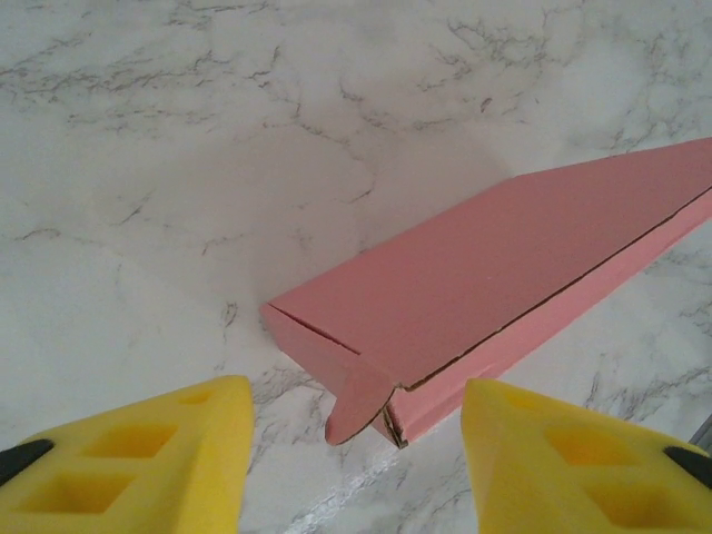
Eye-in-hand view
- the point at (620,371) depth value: 328 millimetres
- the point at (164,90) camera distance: 235 millimetres
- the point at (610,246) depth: 147 millimetres
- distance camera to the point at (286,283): 247 millimetres
